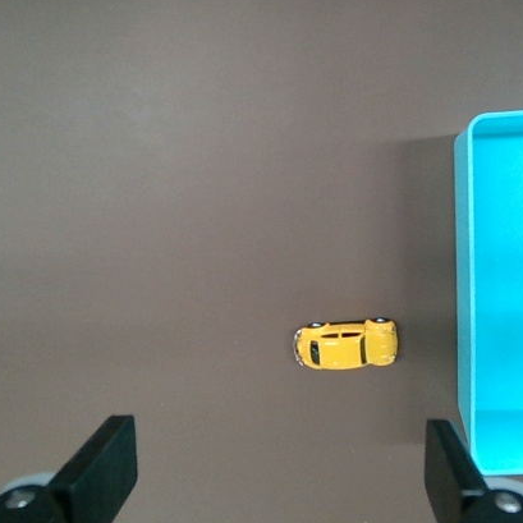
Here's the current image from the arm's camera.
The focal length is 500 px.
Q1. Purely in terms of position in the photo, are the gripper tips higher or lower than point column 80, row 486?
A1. higher

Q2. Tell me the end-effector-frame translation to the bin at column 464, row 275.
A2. 14.8 centimeters right, 0.3 centimeters up and 28.8 centimeters forward

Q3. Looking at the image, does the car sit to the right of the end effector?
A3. yes

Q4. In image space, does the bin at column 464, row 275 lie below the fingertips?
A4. no

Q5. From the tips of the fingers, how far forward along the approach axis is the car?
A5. approx. 33.1 centimeters

